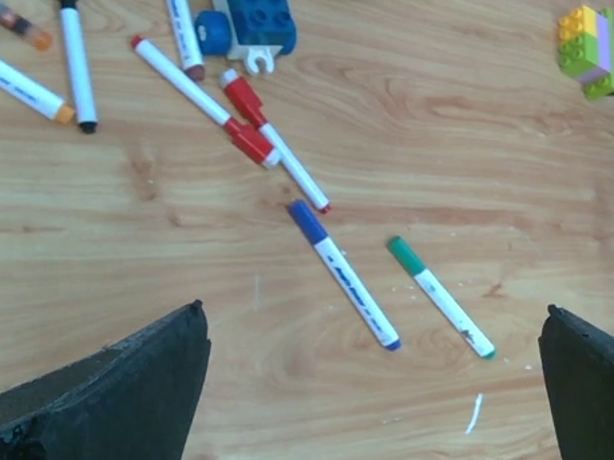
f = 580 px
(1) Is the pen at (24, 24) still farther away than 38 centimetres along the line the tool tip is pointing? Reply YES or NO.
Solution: NO
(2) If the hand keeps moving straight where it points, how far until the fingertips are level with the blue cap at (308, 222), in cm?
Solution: About 17.6 centimetres along the axis.
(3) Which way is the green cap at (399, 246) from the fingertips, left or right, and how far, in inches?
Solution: 0.6 inches right, more or less.
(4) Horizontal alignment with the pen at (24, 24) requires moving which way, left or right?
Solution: Should be left.
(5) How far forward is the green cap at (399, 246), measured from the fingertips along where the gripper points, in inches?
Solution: The green cap at (399, 246) is 7.4 inches ahead.
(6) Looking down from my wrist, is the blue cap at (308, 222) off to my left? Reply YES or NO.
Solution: YES
